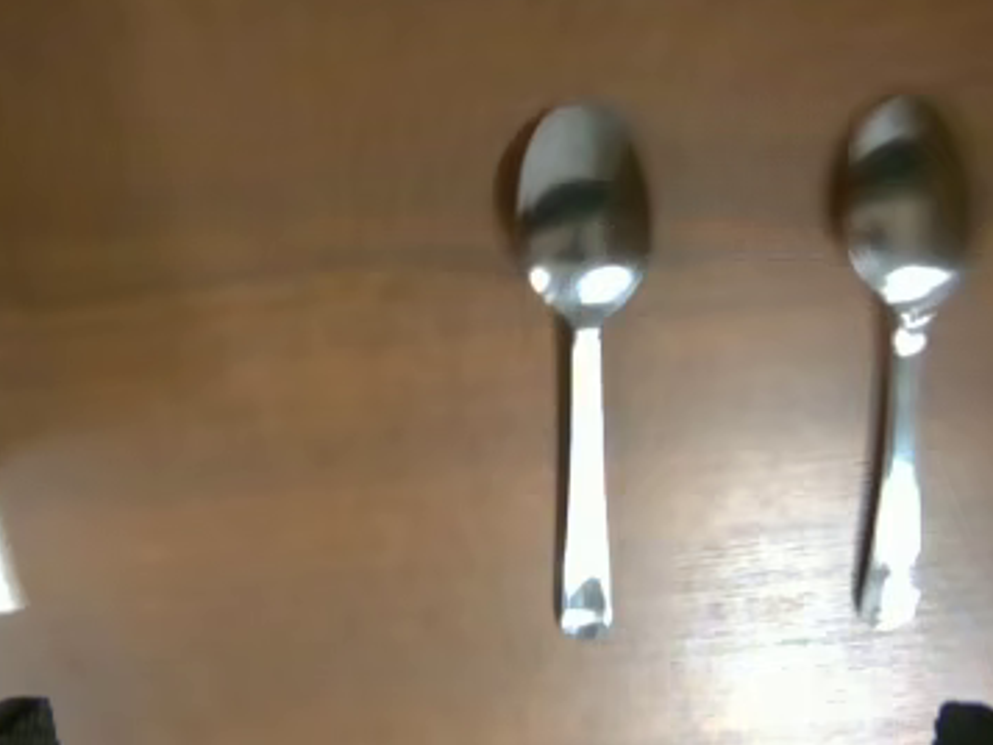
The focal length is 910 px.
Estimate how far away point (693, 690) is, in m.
0.346
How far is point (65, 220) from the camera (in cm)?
27.7
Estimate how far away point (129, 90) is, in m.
0.264
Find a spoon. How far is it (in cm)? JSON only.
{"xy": [582, 193], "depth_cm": 27.1}
